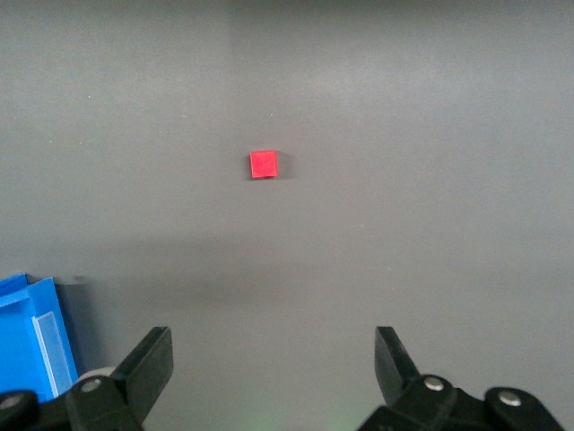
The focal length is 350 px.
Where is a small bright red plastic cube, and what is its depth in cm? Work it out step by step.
Pixel: (264, 161)
Edge pixels: (263, 151), (265, 177)
Span in pixels = √((265 - 263)² + (177 - 151)²) = 26 px
Physical span ≈ 3.9 cm
Depth = focal length × physical span / span in pixels = 350 × 3.9 / 26 = 52.5 cm
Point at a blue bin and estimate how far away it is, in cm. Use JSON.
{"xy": [37, 359], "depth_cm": 54.0}
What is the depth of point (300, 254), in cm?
56.3
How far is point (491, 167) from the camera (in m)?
0.53
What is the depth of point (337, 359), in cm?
60.4
